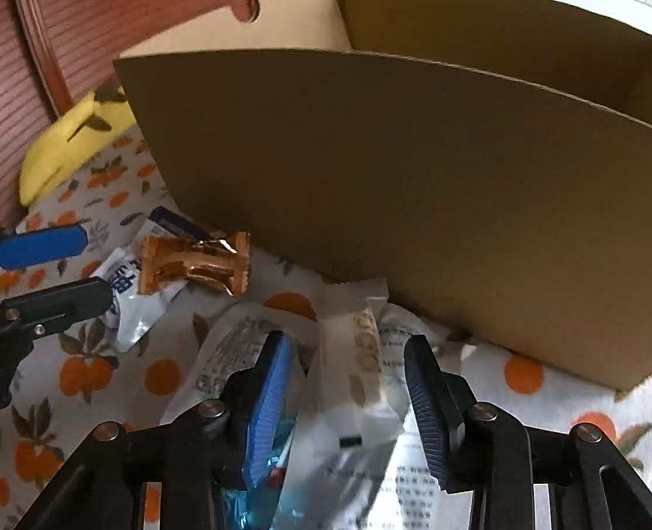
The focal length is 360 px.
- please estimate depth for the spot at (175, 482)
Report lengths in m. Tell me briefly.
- About 0.056 meters from the camera.
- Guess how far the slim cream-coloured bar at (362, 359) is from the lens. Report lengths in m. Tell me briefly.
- Estimated at 0.124 meters.
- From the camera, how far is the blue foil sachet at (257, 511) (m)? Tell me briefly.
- Looks like 0.111 meters.
